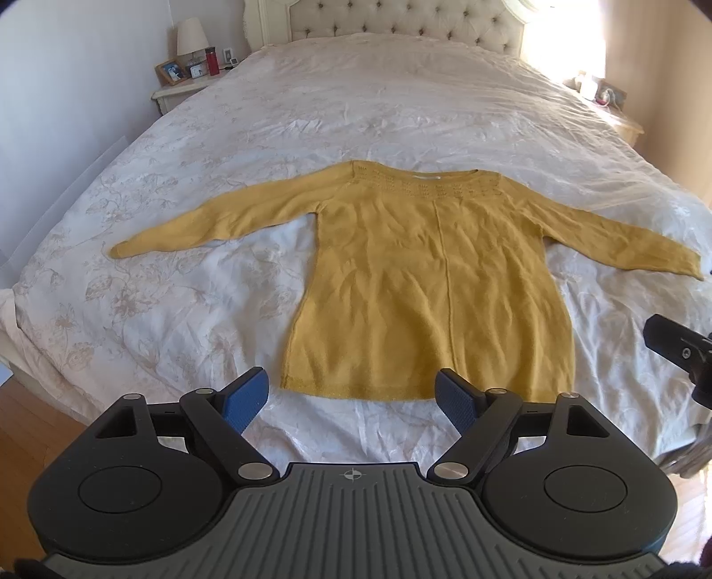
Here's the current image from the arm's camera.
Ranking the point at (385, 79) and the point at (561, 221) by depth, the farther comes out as the point at (385, 79).
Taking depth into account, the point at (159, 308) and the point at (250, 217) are 22.4 cm apart.
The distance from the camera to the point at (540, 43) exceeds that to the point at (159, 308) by 80.9 cm.
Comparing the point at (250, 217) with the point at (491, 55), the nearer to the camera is the point at (250, 217).
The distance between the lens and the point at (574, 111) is 94.5 cm.
